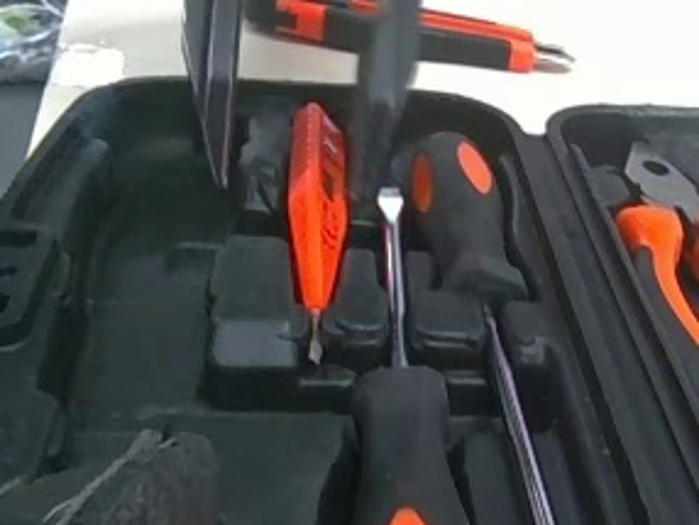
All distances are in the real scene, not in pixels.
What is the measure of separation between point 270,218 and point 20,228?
0.071 meters

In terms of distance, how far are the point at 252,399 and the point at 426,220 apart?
0.084m

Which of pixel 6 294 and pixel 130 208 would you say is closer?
pixel 6 294

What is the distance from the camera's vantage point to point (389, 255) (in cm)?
27.0

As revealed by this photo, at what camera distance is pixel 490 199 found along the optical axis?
286 mm

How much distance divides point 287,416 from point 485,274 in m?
0.072

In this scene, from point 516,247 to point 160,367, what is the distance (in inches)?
4.00

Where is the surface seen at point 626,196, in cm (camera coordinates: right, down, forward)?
(8.9, -2.2, 30.3)

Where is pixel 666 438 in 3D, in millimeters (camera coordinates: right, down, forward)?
(69, 38, 203)

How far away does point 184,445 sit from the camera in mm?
96

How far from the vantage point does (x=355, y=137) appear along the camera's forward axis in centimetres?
29.0

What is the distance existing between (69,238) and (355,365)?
0.264 feet

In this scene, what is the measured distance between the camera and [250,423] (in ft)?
0.683

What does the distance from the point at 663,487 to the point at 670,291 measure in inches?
2.95

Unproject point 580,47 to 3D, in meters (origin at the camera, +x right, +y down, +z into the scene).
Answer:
(0.118, -0.110, 0.492)

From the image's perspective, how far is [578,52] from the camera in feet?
1.590

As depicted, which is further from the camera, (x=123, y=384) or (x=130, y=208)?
(x=130, y=208)

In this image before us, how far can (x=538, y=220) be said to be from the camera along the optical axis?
0.276 meters

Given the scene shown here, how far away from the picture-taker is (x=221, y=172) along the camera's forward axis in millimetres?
298

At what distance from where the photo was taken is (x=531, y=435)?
0.217 metres
